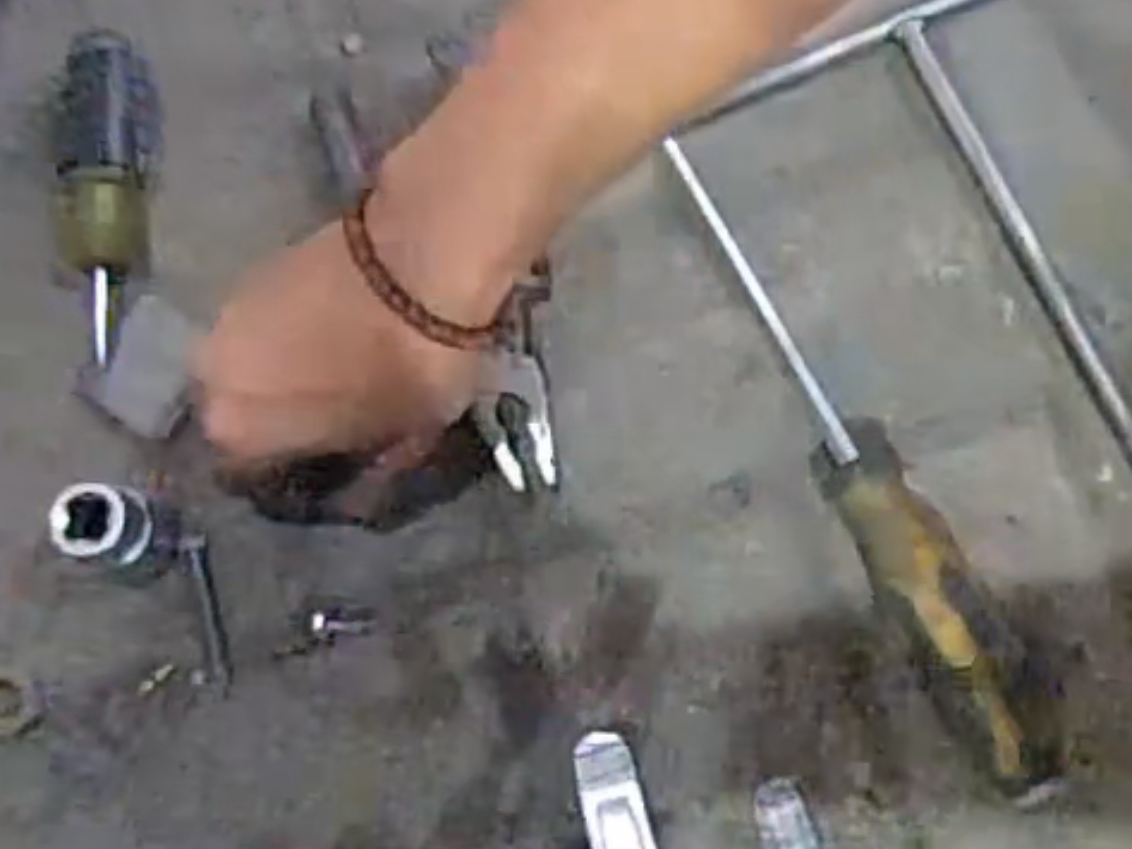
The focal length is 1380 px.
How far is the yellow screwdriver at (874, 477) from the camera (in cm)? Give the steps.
Opposite edges: (665, 145), (1051, 793)
Actual span parallel to the image plane ≈ 26.6 cm
Span in pixels = √((1051 - 665)² + (793 - 145)²) = 754 px
Distance = focal length × actual span / span in pixels = 1380 × 26.6 / 754 = 48.7 cm
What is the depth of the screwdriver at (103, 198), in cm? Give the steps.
Opposite edges: (103, 30), (103, 367)
Actual span parallel to the image plane ≈ 12.9 cm
Span in pixels = 367 - 30 = 337 px
Distance = focal length × actual span / span in pixels = 1380 × 12.9 / 337 = 52.8 cm
